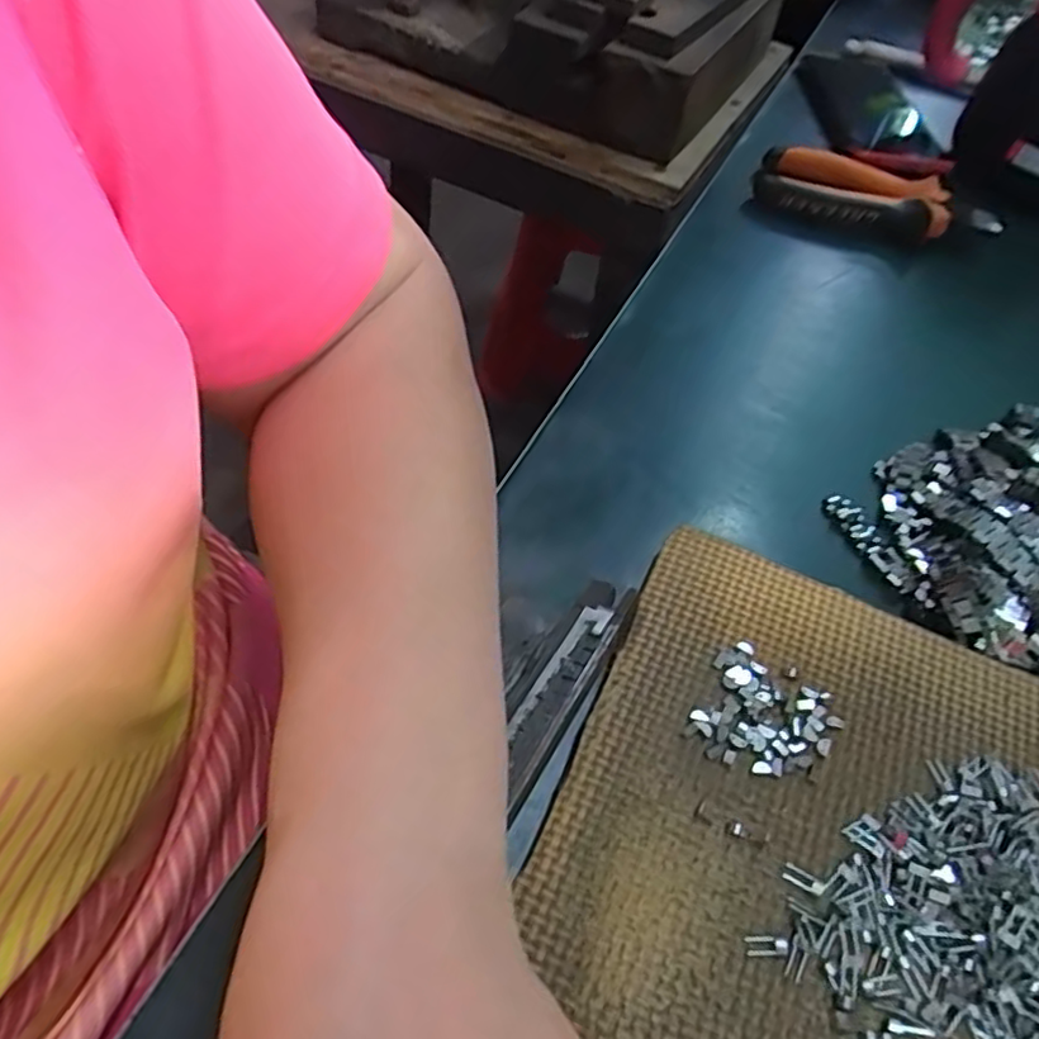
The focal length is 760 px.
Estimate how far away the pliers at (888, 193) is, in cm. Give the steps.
Edge pixels: (755, 171), (1002, 228)
Real size parallel to the image plane ≈ 16.6 cm
Size in pixels = √((1002 - 755)² + (228 - 171)²) = 253 px
Depth = focal length · real size / size in pixels = 760 · 16.6 / 253 = 49.9 cm
